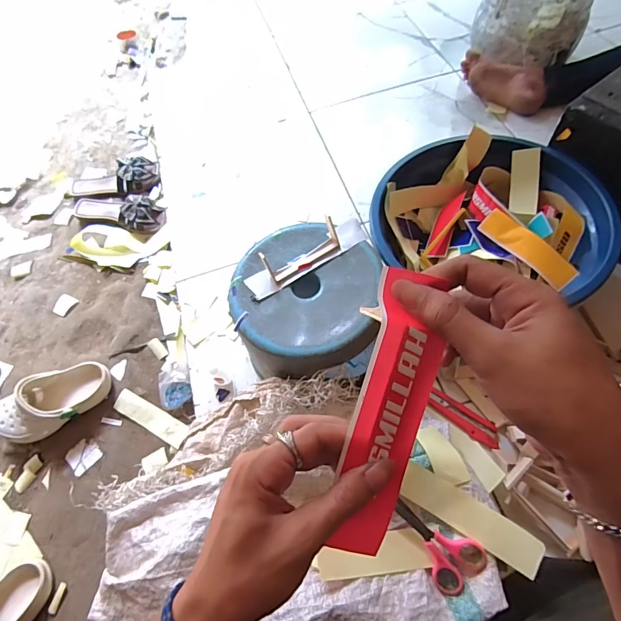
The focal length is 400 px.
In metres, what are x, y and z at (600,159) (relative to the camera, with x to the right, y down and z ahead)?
(0.445, -0.232, 0.609)

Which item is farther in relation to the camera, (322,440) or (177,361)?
(177,361)

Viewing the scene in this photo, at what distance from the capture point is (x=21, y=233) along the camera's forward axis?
3.434 ft

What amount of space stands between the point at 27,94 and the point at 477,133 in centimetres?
143.1

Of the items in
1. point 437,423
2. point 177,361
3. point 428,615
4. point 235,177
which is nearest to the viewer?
point 428,615

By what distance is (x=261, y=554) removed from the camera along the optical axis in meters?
0.213

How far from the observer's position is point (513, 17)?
2.705ft

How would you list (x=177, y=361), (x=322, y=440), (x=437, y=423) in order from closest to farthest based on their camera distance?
(x=322, y=440) → (x=437, y=423) → (x=177, y=361)

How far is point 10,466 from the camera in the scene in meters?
0.816

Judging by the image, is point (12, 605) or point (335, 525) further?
point (12, 605)

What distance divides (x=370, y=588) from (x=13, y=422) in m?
0.732

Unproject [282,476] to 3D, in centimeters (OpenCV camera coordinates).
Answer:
(-1.7, 9.8, 23.5)

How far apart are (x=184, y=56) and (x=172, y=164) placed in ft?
1.565

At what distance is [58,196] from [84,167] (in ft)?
0.365

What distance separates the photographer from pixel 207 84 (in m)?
1.115

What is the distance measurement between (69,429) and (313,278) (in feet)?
2.009

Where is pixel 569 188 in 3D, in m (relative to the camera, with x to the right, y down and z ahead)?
(0.416, -0.196, 0.638)

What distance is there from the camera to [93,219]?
101.5 cm

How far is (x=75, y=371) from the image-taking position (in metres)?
0.812

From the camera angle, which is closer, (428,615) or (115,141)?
(428,615)

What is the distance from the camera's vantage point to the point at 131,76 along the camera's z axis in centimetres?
128.0

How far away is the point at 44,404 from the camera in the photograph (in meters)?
0.829

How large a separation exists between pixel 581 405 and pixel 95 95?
1.529 m
